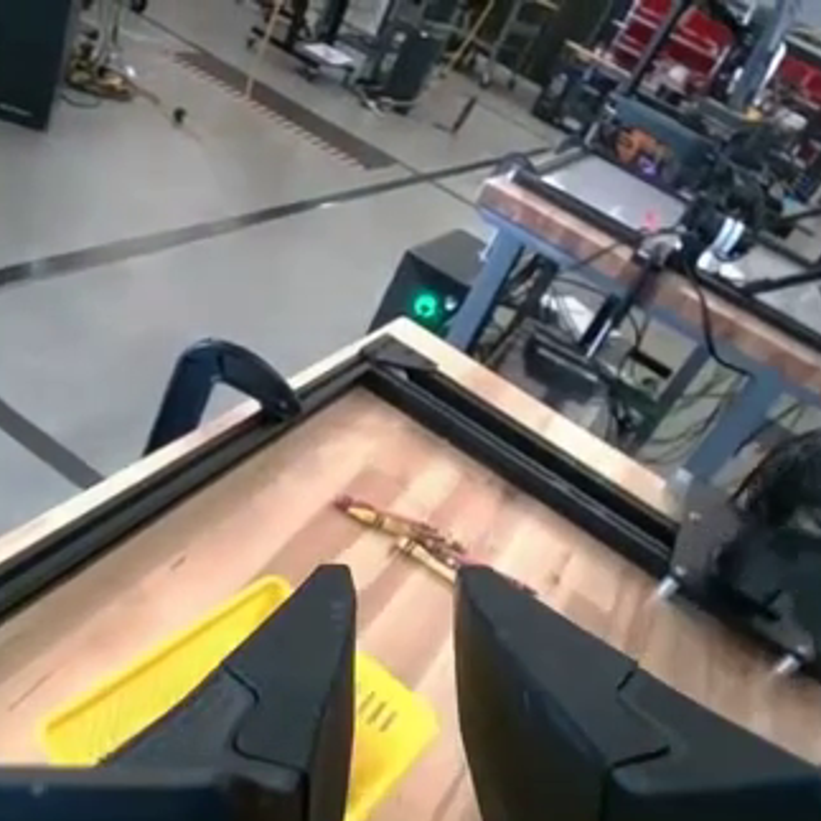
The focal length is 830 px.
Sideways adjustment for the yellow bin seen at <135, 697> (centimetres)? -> left 10 centimetres
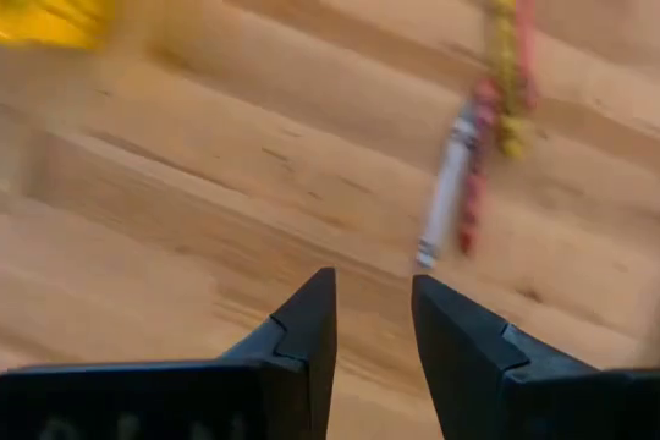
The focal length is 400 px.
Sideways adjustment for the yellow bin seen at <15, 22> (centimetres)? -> left 14 centimetres
